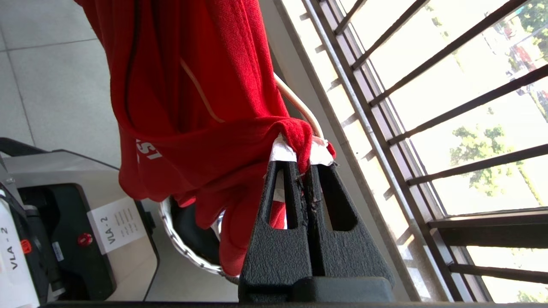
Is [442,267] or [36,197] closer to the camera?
[36,197]

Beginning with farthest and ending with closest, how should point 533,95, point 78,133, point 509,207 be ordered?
1. point 78,133
2. point 509,207
3. point 533,95

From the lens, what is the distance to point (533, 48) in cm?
51.5

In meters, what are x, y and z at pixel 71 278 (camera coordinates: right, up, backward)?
(-0.438, -0.268, -0.590)

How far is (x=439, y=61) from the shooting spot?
637 mm

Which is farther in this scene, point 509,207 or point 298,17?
point 298,17

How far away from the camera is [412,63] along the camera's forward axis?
74.5 cm

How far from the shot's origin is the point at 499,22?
1.778 ft

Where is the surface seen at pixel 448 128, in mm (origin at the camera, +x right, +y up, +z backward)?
(444, 67, -706)

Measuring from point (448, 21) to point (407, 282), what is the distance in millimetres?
696

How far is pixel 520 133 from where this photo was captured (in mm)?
571

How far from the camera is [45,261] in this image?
17.81 inches

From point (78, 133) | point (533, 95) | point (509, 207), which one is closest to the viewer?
point (533, 95)

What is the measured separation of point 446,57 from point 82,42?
1.161 meters

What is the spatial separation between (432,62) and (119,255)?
0.842 metres

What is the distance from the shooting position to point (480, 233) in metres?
0.678

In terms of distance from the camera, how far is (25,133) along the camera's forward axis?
860 millimetres

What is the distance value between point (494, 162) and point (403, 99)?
295 mm

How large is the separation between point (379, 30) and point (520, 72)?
1.216ft

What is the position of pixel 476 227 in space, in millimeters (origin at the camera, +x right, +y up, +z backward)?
(492, -179, -671)

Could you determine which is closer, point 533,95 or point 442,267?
point 533,95

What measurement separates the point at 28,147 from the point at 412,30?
98.9cm

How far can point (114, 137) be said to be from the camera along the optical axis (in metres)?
0.936
